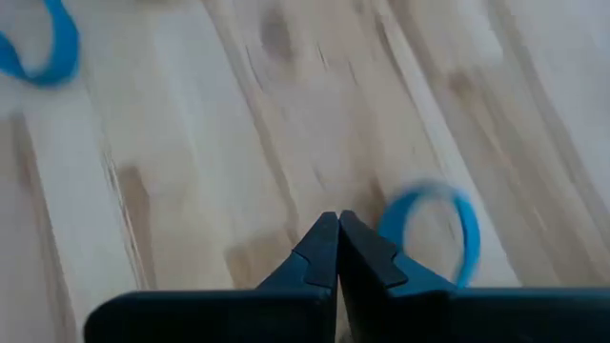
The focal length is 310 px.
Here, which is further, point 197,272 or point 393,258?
point 197,272

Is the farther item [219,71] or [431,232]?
[219,71]

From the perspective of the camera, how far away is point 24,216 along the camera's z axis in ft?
0.568

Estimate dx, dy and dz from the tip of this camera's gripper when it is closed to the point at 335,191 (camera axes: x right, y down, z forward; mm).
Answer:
(3, -8, 51)

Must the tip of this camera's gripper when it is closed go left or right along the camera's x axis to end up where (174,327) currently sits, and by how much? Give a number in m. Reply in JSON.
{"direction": "left", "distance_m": 0.026}

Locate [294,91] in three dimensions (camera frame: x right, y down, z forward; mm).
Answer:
(-9, -44, 169)

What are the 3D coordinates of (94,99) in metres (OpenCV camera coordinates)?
(-0.126, -0.042, 0.179)

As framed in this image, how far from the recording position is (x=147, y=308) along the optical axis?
0.113ft

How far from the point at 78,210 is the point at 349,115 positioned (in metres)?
0.159

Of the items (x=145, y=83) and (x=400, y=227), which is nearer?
(x=400, y=227)

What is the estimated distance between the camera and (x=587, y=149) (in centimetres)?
15.2

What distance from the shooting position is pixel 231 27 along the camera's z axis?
178 millimetres

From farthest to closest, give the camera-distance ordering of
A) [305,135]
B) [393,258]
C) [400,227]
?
[305,135]
[400,227]
[393,258]

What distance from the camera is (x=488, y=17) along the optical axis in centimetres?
16.6

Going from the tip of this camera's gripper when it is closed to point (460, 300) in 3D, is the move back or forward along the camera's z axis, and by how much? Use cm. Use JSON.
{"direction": "back", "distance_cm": 7.4}

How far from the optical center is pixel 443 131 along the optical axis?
15.9 centimetres

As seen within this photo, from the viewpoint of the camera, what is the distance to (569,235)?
5.80 inches

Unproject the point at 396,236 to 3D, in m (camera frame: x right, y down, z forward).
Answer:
(0.040, 0.030, 0.144)

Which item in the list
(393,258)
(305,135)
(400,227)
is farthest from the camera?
(305,135)

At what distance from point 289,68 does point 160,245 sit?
11.9 centimetres

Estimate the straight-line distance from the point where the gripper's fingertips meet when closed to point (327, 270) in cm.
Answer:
4.5

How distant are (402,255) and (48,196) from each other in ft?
0.651

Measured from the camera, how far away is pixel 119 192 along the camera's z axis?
17.0cm

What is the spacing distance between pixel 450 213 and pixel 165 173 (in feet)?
0.497

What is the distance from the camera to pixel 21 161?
0.178 meters

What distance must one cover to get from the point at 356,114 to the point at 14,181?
199mm

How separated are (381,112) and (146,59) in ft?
0.457
